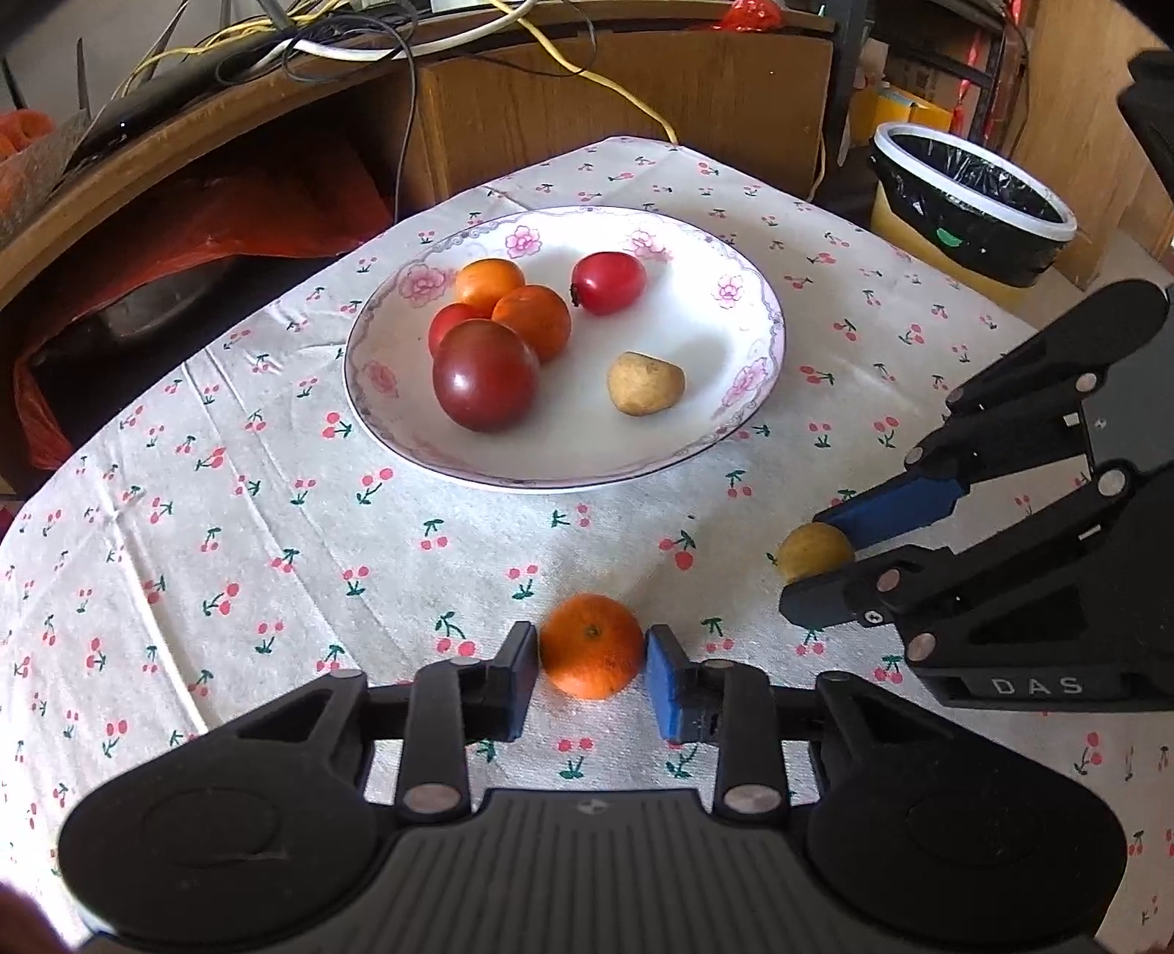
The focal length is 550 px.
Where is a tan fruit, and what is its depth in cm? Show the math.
Pixel: (644, 384)
Edge pixels: (607, 375), (680, 399)
Size in pixels = √((680 - 607)² + (399 - 375)²) = 77 px
True size ≈ 2.9 cm
Distance from the camera = focal length × true size / size in pixels = 550 × 2.9 / 77 = 20.7 cm
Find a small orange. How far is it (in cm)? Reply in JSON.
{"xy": [591, 646], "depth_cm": 14.5}
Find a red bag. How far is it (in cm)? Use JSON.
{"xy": [221, 221], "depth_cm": 27.8}
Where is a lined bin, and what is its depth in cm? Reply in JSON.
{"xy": [969, 199], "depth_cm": 35.6}
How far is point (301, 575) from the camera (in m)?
0.185
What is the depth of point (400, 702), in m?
0.095
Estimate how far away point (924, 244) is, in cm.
43.8
